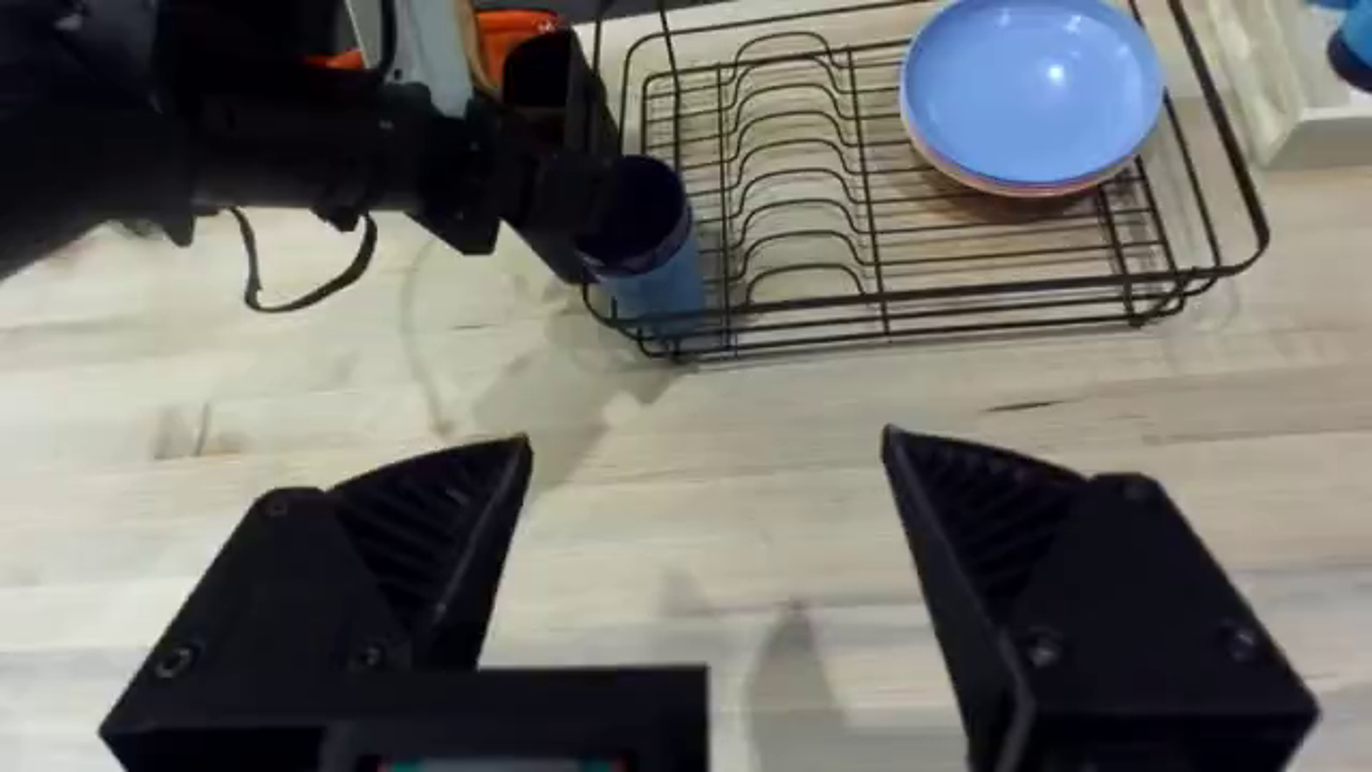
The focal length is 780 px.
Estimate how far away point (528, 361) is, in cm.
59.2
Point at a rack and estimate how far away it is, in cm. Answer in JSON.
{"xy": [860, 254], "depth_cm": 58.0}
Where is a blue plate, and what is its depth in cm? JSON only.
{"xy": [1032, 76], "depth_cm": 58.1}
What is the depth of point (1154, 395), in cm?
50.6
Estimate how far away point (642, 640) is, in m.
0.493
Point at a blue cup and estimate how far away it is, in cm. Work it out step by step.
Location: (639, 254)
Edge pixels: (583, 257), (695, 238)
Apparent span = √((695 − 583)² + (257 − 238)²) = 114 px
Physical span ≈ 6.7 cm
Distance from the camera = focal length × physical span ÷ apparent span = 780 × 6.7 ÷ 114 = 45.8 cm
